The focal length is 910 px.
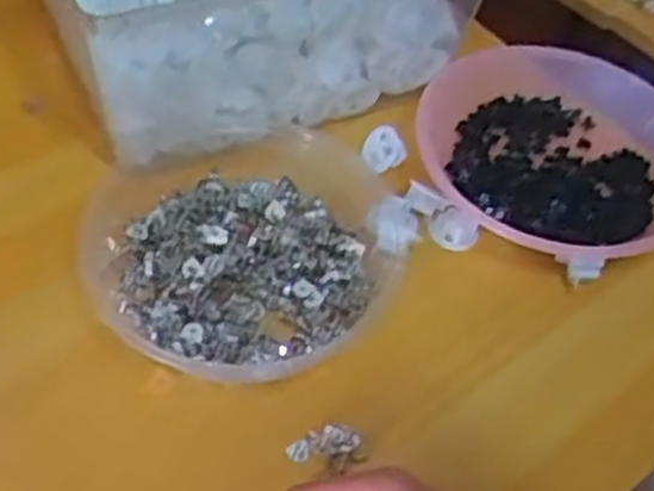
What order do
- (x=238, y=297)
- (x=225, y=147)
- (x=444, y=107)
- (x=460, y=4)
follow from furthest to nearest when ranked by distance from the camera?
(x=460, y=4) → (x=444, y=107) → (x=225, y=147) → (x=238, y=297)

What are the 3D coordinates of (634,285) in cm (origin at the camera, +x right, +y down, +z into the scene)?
(19.1, 2.5, 57.7)

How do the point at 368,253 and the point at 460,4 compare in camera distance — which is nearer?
the point at 368,253

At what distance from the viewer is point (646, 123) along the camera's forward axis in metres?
0.655

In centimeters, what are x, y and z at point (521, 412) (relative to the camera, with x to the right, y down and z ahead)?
(11.2, 9.7, 53.2)

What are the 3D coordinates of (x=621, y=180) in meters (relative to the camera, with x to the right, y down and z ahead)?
(0.205, -0.045, 0.646)

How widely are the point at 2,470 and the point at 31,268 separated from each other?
13.2 cm

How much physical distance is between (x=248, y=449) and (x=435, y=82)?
299 mm

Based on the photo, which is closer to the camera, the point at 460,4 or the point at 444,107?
the point at 444,107

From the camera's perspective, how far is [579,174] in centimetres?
64.2

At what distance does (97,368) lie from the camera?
514 millimetres

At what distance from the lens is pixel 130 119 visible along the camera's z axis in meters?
0.584

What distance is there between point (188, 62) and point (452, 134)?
20.0cm

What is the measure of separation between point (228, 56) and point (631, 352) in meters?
0.333

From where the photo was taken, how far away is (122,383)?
0.511m

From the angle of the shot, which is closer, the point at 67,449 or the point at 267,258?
the point at 67,449

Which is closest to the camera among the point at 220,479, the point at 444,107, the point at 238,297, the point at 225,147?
the point at 220,479

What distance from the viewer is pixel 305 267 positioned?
558 mm

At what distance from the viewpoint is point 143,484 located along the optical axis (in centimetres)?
47.5

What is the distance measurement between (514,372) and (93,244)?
26.5 centimetres

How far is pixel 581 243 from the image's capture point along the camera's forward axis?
1.865 feet

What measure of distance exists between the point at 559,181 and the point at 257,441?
279 millimetres

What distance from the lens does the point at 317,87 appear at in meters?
0.644
